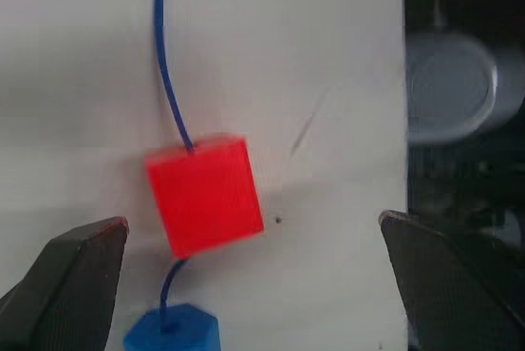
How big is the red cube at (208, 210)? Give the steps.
Real size: about 2.8 cm
Edges: (194, 148), (217, 246)
Apparent size = sqrt((217 - 194)^2 + (246 - 148)^2) = 101 px
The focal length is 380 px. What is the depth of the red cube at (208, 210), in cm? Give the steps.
Depth = focal length * real size / apparent size = 380 * 2.8 / 101 = 10.5 cm
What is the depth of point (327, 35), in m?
0.12
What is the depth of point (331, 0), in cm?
11.8
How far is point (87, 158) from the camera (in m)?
0.11
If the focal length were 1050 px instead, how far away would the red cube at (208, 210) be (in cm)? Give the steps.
Depth = focal length * real size / apparent size = 1050 * 2.8 / 101 = 29.1 cm
